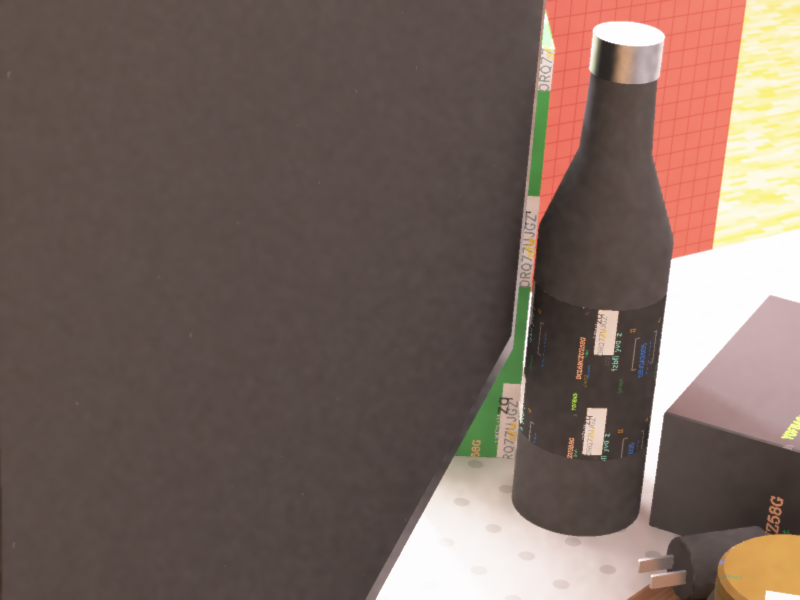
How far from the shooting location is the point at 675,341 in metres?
1.231

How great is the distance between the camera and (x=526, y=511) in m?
1.054

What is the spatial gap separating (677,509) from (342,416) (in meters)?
0.332

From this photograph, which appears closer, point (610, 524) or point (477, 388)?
point (477, 388)

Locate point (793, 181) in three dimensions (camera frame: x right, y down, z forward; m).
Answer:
(0.544, -0.164, 3.178)

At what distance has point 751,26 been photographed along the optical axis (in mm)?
3765

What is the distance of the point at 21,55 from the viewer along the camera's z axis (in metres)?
0.446

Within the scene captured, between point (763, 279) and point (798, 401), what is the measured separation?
0.881 feet

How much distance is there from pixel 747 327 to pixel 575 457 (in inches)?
5.37

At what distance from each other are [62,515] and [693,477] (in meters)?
0.563

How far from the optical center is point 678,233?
1698 mm

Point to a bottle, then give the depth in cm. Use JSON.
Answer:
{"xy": [598, 305], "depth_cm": 99.5}

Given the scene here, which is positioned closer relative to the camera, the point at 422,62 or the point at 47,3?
the point at 47,3

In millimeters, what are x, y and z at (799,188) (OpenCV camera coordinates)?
(549, -153, 3156)

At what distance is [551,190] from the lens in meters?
1.610

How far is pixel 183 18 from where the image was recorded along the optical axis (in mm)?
534

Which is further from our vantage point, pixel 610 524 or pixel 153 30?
pixel 610 524

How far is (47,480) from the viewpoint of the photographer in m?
0.501
